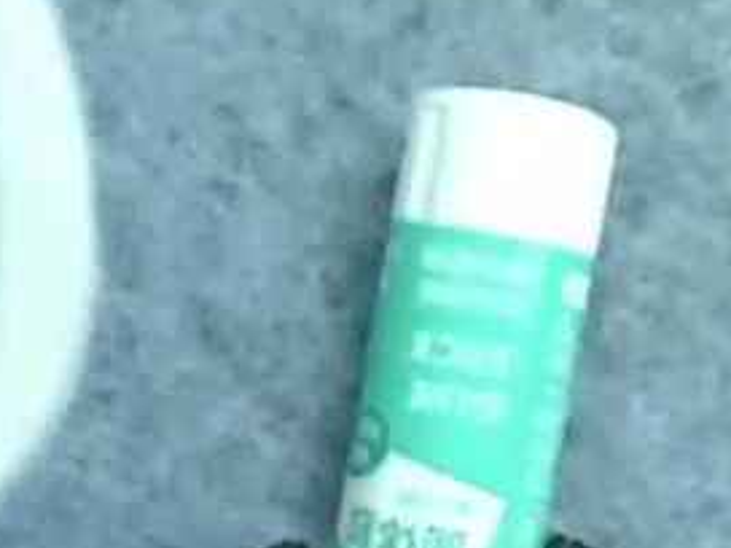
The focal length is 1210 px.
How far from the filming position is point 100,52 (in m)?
0.13

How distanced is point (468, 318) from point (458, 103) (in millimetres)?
20

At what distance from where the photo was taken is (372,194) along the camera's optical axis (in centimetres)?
12.6

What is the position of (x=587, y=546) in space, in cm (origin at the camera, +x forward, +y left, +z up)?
(11.9, -2.2, -2.7)

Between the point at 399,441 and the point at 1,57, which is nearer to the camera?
the point at 399,441

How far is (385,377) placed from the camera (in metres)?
0.12

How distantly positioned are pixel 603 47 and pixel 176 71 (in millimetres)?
44

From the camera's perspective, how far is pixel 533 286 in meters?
0.11

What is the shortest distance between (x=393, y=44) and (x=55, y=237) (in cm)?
4.1

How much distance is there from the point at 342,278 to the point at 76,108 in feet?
0.11

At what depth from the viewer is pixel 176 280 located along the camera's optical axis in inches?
5.02

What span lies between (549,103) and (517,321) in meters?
0.02

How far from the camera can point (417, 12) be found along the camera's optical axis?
12.6 centimetres

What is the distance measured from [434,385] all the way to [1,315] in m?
0.05

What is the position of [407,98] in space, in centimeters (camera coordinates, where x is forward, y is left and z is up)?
(12.6, -0.4, 1.8)

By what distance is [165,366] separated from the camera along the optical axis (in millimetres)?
127

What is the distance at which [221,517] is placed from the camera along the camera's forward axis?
0.411 ft

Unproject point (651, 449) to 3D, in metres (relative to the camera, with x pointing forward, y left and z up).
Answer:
(0.120, -0.029, -0.018)

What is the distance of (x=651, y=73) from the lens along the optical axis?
123mm
